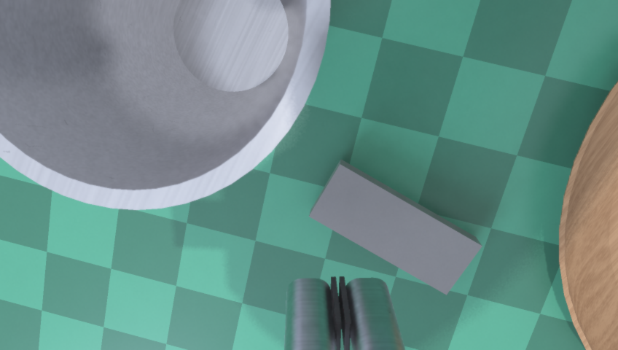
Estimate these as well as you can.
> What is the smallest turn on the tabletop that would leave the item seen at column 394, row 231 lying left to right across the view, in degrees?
29 degrees.
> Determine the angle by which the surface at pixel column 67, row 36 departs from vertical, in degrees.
10 degrees.
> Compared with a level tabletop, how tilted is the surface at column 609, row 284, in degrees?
16 degrees.
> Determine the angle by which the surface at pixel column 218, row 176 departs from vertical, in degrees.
90 degrees.
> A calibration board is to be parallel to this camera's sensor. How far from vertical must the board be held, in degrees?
75 degrees.
